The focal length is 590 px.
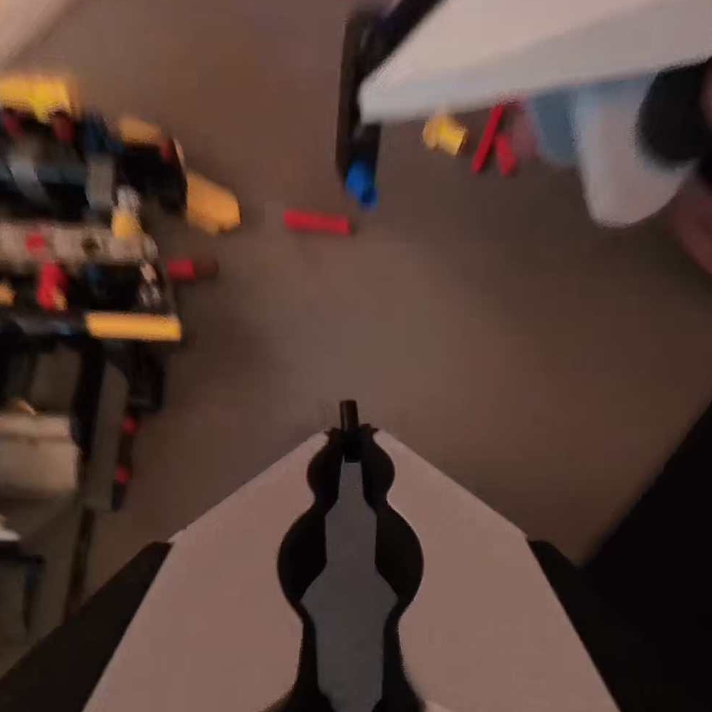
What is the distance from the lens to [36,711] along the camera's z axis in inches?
2.39

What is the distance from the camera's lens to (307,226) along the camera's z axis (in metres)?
0.223

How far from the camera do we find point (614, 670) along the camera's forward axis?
0.067 metres

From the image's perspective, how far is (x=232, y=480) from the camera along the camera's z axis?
0.593ft

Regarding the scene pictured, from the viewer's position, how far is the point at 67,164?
0.199 metres

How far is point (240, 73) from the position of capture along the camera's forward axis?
26.1cm

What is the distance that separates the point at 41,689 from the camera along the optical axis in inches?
2.50

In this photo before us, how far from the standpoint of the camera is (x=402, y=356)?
0.204 meters
